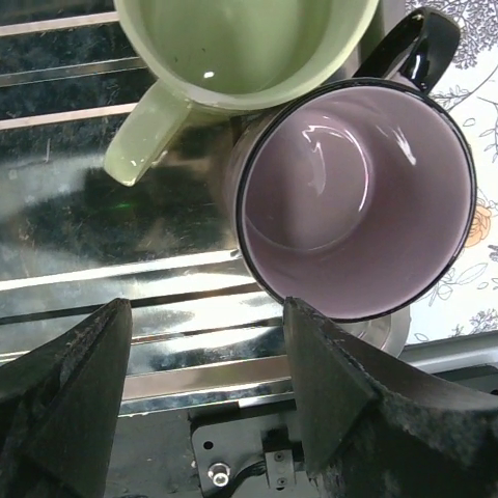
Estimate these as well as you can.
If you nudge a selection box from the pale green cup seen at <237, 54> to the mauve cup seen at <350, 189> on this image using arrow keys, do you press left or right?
right
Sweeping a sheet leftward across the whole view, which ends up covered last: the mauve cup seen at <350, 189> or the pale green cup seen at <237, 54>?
the pale green cup
